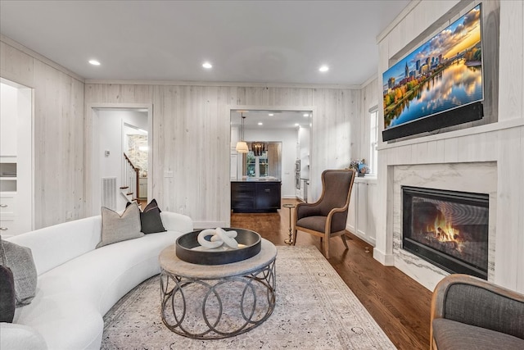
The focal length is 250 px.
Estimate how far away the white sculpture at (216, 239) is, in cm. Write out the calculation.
Edge pixels: (197, 237), (236, 236)
Physical span: about 32.6 cm
Span in the image = sqrt((236 - 197)^2 + (237 - 236)^2) = 39 px
Distance from the camera = focal length * physical span / span in the image = 250 * 32.6 / 39 = 209.0 cm
